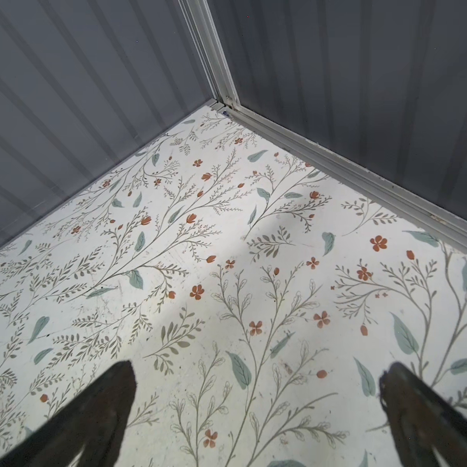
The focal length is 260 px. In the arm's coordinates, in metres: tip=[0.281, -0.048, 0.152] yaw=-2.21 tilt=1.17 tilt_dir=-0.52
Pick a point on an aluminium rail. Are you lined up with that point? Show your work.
Aluminium rail: pixel (424, 210)
Where the gripper would land, going straight down: (306, 419)
Gap right in the picture ≈ 0.158 m
Gap up in the picture ≈ 0.183 m
Picture right, in the arm's axes = (cos(yaw), sin(yaw)) = (cos(-2.21), sin(-2.21)) = (-0.597, -0.803)
Picture up, in the arm's axes = (-sin(yaw), cos(yaw)) = (0.803, -0.597)
Move = gap right · picture right + gap up · picture up = 0.158 · (-0.597, -0.803) + 0.183 · (0.803, -0.597) = (0.053, -0.236) m
Target = tip + move = (0.281, -0.048) + (0.053, -0.236) = (0.334, -0.284) m
Length of the move = √(0.053² + (-0.236)²) = 0.242 m
Lined up (within 0.02 m)? 0.242 ≥ 0.02, so no
